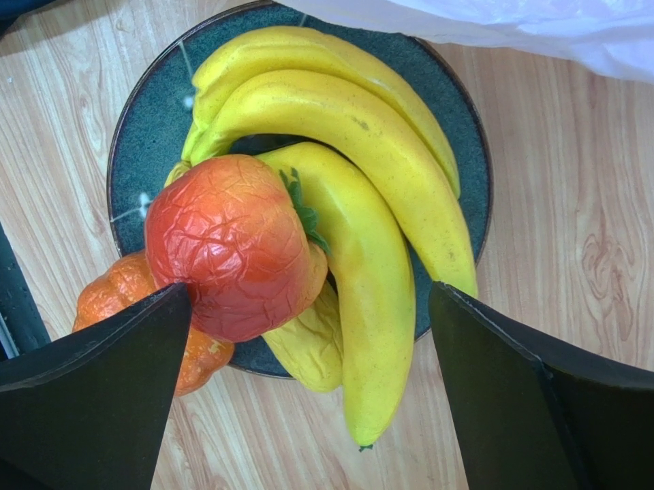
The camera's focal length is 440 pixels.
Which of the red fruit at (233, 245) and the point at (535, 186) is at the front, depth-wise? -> The red fruit at (233, 245).
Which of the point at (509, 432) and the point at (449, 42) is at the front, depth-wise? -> The point at (509, 432).
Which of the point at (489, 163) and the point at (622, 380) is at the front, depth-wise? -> The point at (622, 380).
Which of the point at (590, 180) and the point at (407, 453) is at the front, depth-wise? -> The point at (590, 180).
